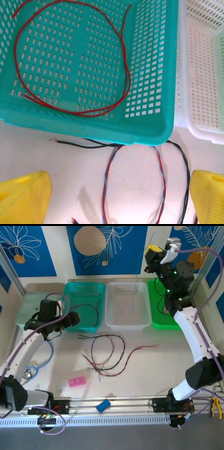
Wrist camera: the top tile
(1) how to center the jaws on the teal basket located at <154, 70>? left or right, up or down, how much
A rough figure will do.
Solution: right: 6 cm; up: 0 cm
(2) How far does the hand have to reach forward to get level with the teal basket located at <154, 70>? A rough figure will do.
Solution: 23 cm
